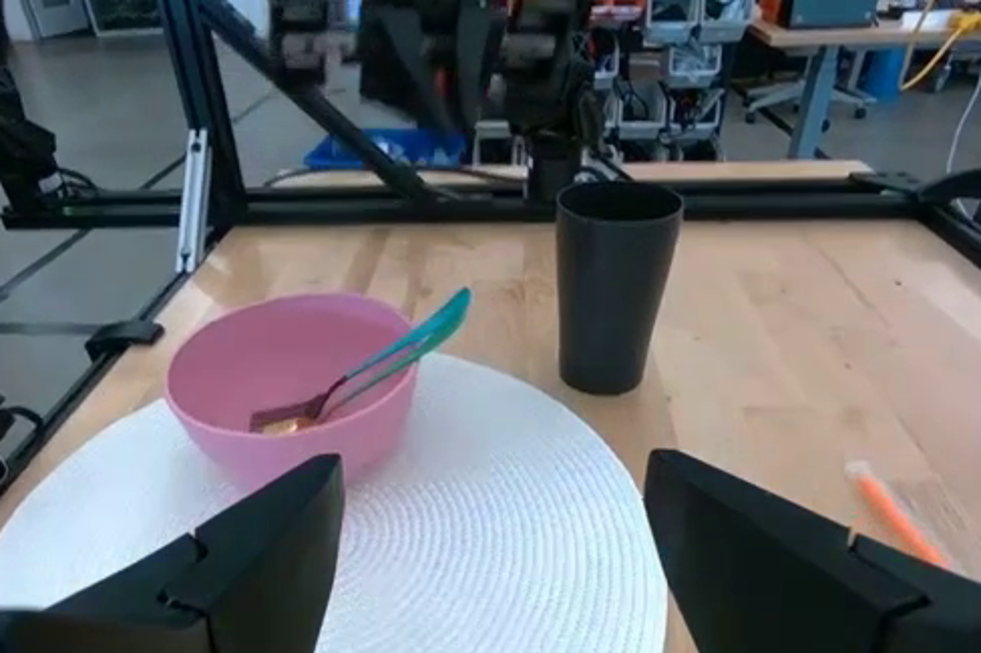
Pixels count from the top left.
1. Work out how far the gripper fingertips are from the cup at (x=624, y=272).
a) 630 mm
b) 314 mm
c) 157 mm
b)
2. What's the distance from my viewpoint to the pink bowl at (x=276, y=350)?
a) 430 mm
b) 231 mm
a)
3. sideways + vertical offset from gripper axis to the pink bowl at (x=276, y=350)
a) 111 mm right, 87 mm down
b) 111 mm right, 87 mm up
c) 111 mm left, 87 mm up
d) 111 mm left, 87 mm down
d)
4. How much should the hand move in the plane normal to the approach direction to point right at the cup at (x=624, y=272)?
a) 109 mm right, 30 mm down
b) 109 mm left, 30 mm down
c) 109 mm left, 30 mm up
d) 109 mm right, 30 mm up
a)
